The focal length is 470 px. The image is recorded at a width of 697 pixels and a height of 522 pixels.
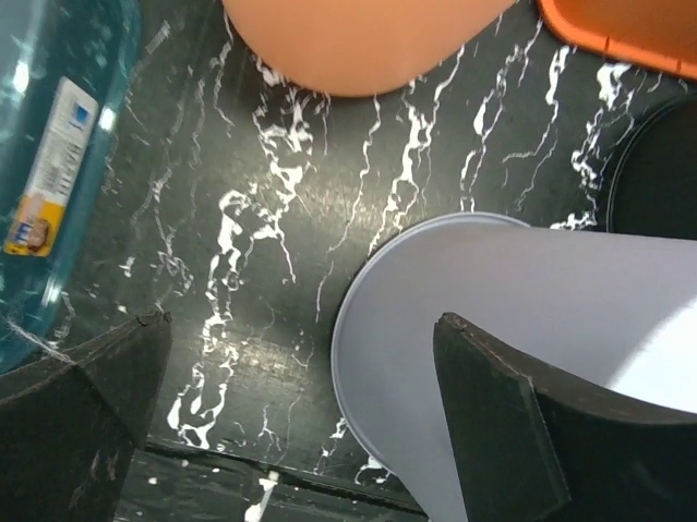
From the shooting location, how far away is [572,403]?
0.076m

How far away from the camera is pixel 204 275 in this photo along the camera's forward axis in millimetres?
384

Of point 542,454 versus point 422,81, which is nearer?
point 542,454

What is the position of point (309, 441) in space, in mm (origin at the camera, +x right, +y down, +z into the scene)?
(-34, 157, 407)

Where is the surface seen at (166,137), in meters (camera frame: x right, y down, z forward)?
(-0.147, -0.099, 0.373)

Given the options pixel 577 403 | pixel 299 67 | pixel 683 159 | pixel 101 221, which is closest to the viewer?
pixel 577 403

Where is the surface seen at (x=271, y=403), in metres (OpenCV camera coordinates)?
(-0.066, 0.122, 0.399)

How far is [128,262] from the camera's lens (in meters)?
0.372

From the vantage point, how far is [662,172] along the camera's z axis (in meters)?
0.403

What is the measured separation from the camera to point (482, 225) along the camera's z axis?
15.08 inches

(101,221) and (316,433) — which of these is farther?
(316,433)

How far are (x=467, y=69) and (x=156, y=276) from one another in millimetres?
318

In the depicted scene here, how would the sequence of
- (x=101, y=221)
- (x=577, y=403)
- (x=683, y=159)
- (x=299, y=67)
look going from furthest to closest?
1. (x=683, y=159)
2. (x=101, y=221)
3. (x=299, y=67)
4. (x=577, y=403)

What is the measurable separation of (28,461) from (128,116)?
0.350 m

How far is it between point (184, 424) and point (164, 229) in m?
0.163

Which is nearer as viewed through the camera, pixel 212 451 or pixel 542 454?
pixel 542 454

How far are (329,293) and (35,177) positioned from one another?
23.3cm

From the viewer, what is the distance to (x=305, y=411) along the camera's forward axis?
405mm

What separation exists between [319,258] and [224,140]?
125 mm

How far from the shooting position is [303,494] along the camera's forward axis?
41.0 centimetres

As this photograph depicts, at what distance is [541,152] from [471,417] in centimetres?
37.6

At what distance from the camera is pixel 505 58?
0.424 meters

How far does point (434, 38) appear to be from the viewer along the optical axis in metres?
0.254
